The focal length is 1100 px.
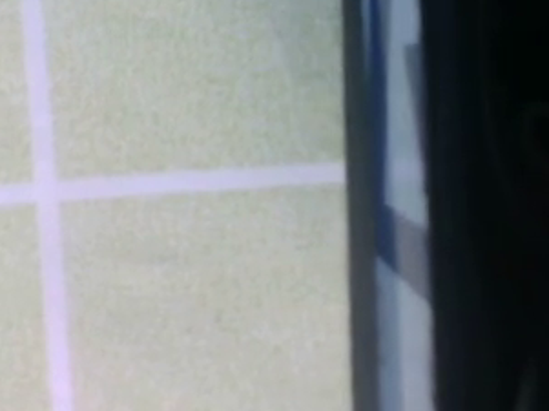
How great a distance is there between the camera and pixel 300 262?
14.3cm

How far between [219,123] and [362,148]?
1.9cm

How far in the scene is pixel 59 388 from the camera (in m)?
0.143

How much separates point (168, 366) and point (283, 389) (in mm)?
15

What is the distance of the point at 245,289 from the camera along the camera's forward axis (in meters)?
0.143

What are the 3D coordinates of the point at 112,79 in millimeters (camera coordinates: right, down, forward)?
(-20, -16, 139)

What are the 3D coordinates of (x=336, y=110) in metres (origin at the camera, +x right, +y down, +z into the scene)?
(0.008, -0.012, 0.141)

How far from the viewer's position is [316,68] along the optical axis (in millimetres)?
140

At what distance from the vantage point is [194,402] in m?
0.144

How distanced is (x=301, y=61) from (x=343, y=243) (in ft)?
0.079

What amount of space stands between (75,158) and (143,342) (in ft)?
0.082

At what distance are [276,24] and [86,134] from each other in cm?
2.8

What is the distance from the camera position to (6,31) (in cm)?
13.7

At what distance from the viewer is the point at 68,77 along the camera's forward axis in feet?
0.453

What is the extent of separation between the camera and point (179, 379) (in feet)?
0.470

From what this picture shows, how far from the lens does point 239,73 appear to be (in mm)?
139

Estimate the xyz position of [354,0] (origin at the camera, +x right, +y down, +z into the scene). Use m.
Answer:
(0.010, -0.026, 0.140)

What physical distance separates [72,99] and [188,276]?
2.7 cm
